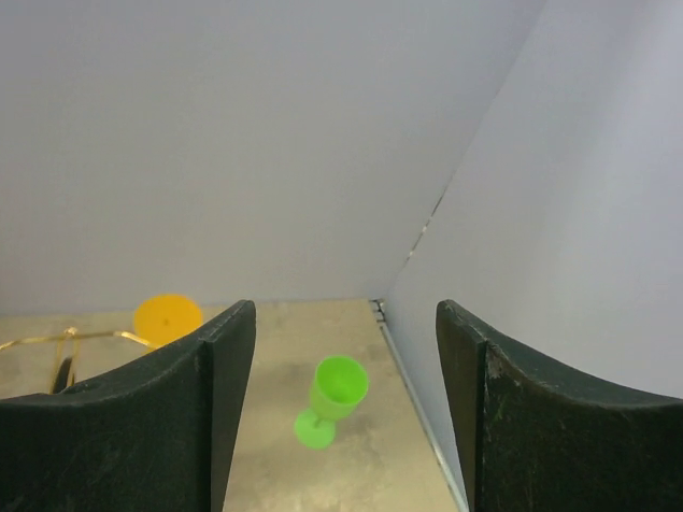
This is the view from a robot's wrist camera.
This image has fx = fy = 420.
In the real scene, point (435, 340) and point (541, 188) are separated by 370 millimeters, point to point.
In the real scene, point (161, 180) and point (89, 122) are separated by 120 millimeters, point to point.
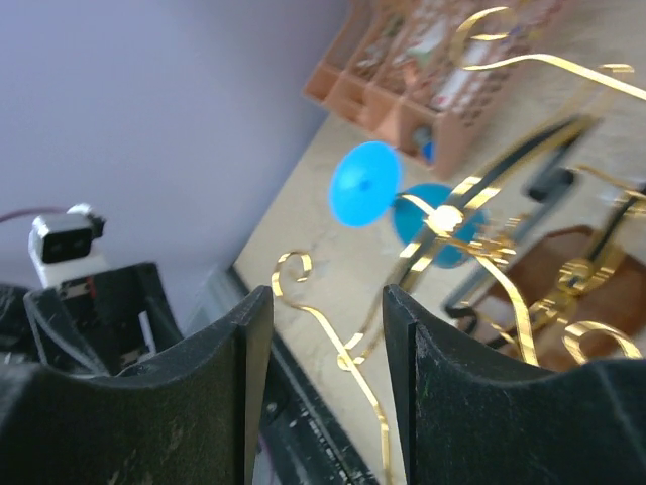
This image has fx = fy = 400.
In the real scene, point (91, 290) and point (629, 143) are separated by 595 millimeters, point to point.
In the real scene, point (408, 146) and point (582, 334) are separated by 359 millimeters, point to point.
